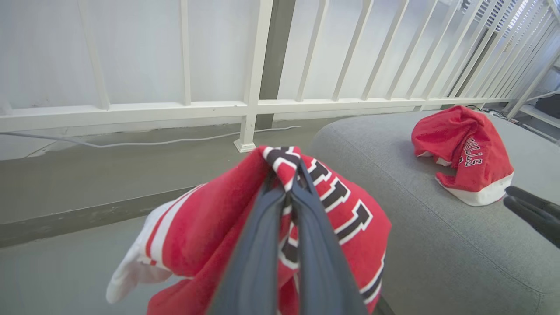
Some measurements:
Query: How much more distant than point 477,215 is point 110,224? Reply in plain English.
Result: Something like 7.7 inches.
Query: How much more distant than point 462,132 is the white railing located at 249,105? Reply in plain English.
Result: Something like 12.6 inches.
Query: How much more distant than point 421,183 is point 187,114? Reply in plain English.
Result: Something like 8.5 inches.
